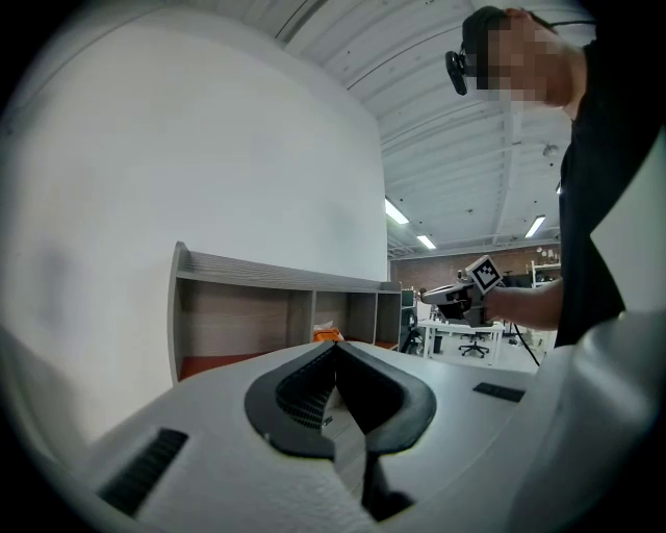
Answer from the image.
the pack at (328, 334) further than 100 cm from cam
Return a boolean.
False
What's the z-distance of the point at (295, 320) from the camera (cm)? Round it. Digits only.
45
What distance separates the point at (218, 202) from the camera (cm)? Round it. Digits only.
36
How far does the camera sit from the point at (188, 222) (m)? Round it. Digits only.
0.31
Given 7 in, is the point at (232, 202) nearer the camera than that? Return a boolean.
False
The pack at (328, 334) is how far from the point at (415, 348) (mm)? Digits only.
3276
